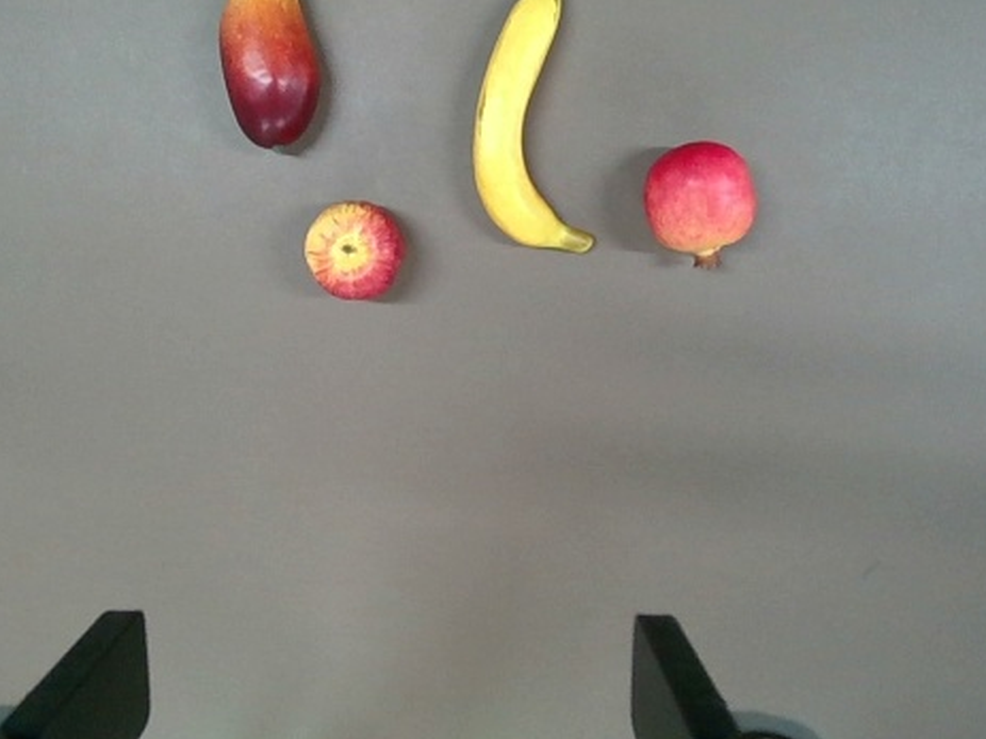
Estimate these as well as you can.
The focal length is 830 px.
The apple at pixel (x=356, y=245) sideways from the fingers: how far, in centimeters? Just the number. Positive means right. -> -5
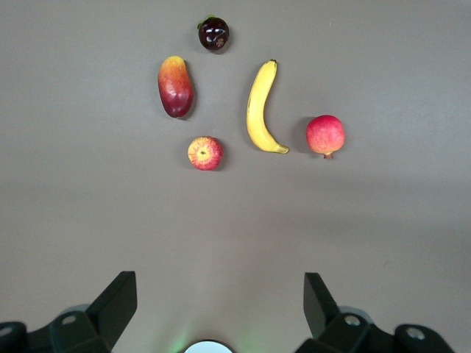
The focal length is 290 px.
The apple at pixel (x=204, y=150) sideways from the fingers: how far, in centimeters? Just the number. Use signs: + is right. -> -6
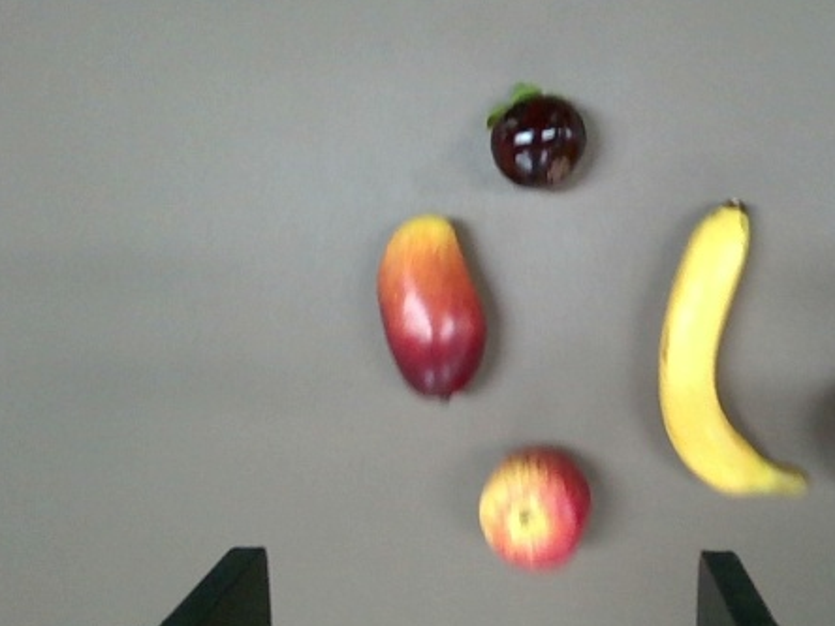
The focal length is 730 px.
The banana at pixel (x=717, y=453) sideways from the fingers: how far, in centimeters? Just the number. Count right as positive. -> +13
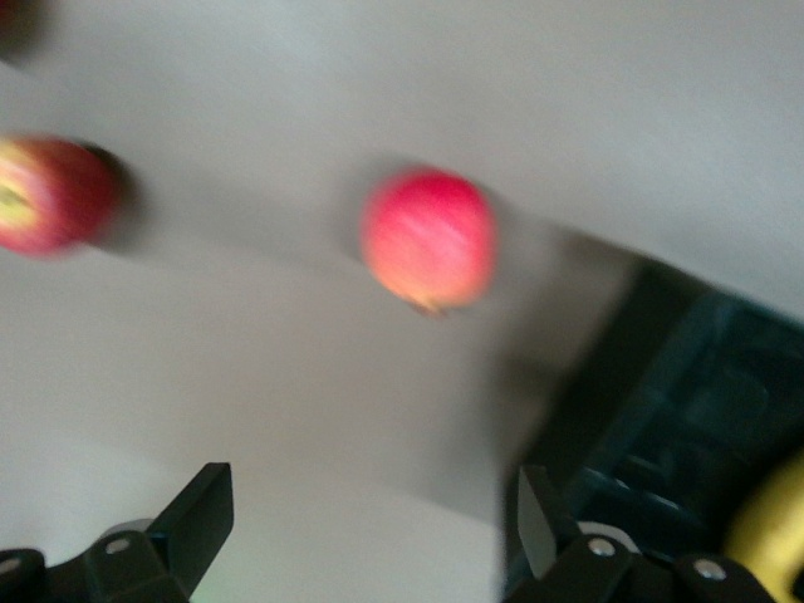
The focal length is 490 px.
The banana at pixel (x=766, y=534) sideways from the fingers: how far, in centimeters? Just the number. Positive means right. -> +27
